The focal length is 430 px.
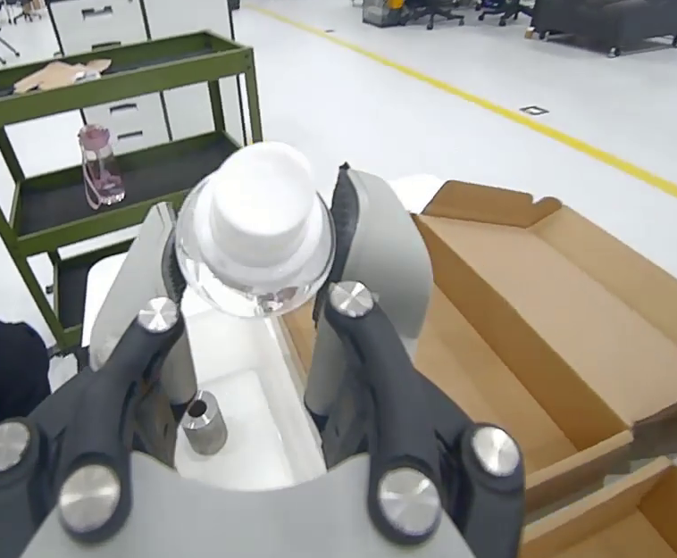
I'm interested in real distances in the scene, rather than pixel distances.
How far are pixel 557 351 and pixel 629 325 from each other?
0.492 ft

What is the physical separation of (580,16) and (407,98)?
1511 millimetres

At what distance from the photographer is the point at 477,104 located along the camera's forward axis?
7.954 ft

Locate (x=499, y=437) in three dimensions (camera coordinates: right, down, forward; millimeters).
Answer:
(26, 26, 80)

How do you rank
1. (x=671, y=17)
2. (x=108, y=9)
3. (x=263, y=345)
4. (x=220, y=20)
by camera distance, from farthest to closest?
1. (x=671, y=17)
2. (x=220, y=20)
3. (x=108, y=9)
4. (x=263, y=345)

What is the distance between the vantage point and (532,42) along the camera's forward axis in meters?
3.30

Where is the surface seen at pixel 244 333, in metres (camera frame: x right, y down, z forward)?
(-0.118, 0.065, 0.522)

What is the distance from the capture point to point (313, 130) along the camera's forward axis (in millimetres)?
2250

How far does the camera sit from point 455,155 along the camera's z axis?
1.99 meters

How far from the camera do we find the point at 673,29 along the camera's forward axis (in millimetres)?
2843

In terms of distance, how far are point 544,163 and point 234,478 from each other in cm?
191.5

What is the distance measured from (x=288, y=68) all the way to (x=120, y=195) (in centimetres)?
252.0

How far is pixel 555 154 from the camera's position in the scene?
6.441 ft

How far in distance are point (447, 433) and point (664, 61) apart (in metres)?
3.70

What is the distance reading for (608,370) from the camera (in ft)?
1.37

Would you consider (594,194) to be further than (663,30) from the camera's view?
No

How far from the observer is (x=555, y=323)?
0.45 meters

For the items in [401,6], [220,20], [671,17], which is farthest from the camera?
[401,6]

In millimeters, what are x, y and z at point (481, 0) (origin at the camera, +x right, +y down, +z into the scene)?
(1468, -2794, 4112)

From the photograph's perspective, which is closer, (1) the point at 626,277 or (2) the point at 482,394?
(2) the point at 482,394

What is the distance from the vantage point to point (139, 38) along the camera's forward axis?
1475 mm

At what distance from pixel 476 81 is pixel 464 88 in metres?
0.15

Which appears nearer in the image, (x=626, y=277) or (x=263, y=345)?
(x=263, y=345)
